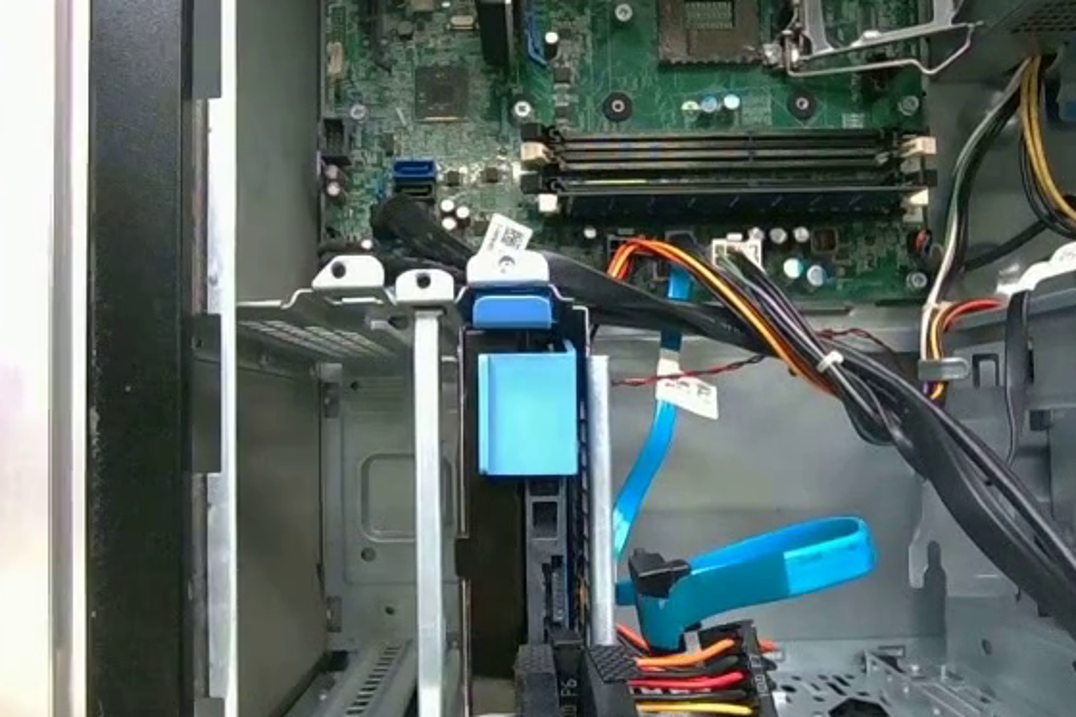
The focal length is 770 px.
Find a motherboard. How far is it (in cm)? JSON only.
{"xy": [571, 75], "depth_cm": 30.9}
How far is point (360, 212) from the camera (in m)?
0.305
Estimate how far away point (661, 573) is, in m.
0.190
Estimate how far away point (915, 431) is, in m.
0.230
